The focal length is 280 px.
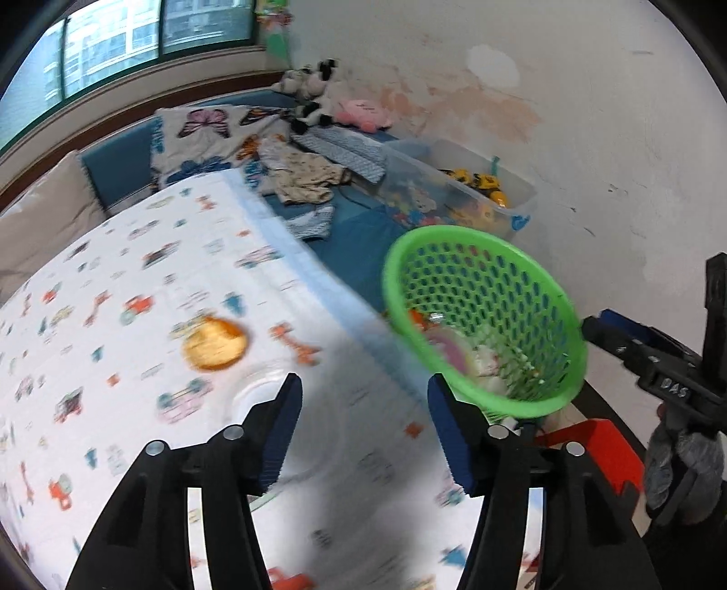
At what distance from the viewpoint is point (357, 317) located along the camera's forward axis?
0.252 metres

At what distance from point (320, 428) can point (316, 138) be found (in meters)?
1.154

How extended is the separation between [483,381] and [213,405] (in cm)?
33.4

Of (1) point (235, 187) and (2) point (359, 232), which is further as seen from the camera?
(2) point (359, 232)

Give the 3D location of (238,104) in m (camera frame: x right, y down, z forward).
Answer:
(-0.532, -0.876, 0.872)

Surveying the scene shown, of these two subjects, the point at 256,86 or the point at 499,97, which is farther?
the point at 256,86

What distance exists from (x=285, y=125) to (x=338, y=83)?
29.5 centimetres

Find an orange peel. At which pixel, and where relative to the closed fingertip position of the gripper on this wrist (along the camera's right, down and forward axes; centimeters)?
[215,345], offset (-11.6, -0.6, 6.7)

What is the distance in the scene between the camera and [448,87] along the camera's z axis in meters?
0.710

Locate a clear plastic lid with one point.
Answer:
(268, 390)

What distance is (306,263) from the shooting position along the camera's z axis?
28.9cm

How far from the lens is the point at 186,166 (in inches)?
30.48

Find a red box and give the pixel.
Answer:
[591, 445]

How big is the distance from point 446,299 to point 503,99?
0.727 metres

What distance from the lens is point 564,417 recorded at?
88.4cm

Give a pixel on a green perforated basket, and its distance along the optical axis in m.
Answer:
(536, 268), 0.345 m

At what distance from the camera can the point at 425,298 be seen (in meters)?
0.431

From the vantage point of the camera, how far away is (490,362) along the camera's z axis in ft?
1.302

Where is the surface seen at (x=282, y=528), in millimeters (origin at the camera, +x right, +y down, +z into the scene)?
(-53, 146, 138)

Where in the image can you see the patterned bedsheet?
(114, 282)

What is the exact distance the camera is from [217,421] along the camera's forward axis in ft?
0.582

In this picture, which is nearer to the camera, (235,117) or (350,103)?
(235,117)
